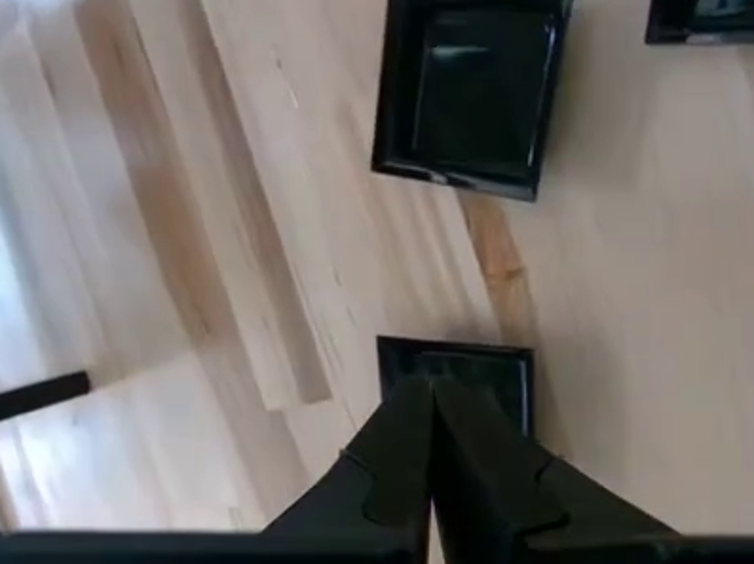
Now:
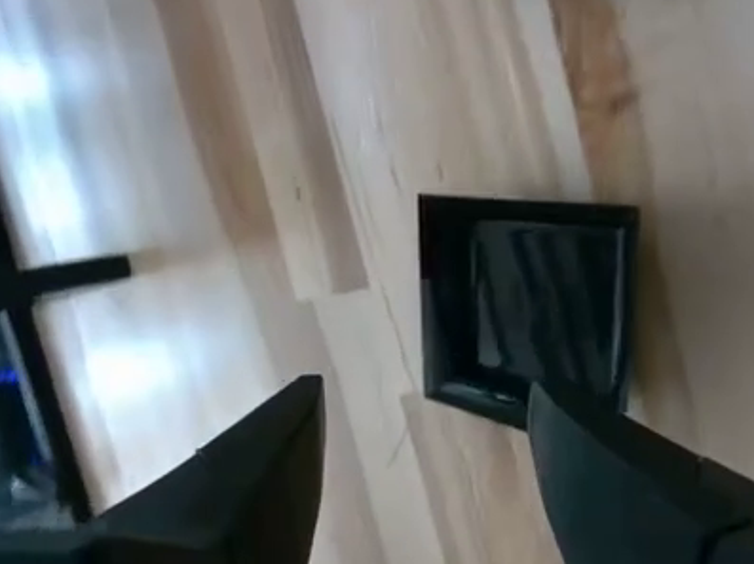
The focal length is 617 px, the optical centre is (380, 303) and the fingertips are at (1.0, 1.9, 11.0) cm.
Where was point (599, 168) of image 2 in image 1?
[503, 316]
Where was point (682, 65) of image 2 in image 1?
[550, 255]
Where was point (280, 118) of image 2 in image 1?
[249, 270]
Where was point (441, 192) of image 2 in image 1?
[393, 335]
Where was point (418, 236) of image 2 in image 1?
[379, 367]
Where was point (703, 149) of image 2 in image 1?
[569, 305]
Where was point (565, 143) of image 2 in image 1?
[479, 301]
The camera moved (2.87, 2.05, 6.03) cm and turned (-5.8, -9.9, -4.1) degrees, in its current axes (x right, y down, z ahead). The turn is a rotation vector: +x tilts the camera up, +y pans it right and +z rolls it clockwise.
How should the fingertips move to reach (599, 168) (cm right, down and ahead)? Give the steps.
Match in image 1: (503, 316)
Lens distortion: small
Corrected for the turn = (503, 316) rotated by (5.8, 9.9, 4.1) degrees = (620, 266)
Shift in y = 266 - 168 = 98 px
Pixels from centre = 266 - 303 = -37 px
Depth = (focal length * move down - pixels from centre * move ahead) / shift = (617 * 2.05 - (-37) * 6.03) / 98 = (1264.85 - (-223.11)) / 98 = 1487.96 / 98 = 15.2 cm
Right of the camera = (x - centre x) * depth / focal length = (599 - 380) * 15.2 / 617 = 5.4 cm
Down from the camera = (y - centre y) * depth / focal length = (168 - 303) * 15.2 / 617 = -3.3 cm
Offset = (right, down, depth) - fingertips = (5.4, -3.3, 15.2) - (1.0, 1.9, 11.0) = (4.4, -5.2, 4.2) cm
Between the fingers? no
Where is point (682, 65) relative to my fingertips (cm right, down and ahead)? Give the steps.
Match in image 1: (550, 255)
Lens distortion: small
Corrected for the turn = (550, 255) rotated by (5.8, 9.9, 4.1) degrees = (680, 203)
Shift in y = 203 - 65 = 138 px
Pixels from centre = 203 - 303 = -100 px
Depth = (focal length * move down - pixels from centre * move ahead) / shift = (617 * 2.05 - (-100) * 6.03) / 138 = (1264.85 - (-603)) / 138 = 1867.85 / 138 = 13.5 cm
Right of the camera = (x - centre x) * depth / focal length = (682 - 380) * 13.5 / 617 = 6.6 cm
Down from the camera = (y - centre y) * depth / focal length = (65 - 303) * 13.5 / 617 = -5.2 cm
Offset = (right, down, depth) - fingertips = (6.6, -5.2, 13.5) - (1.0, 1.9, 11.0) = (5.6, -7.1, 2.5) cm
Between the fingers? no
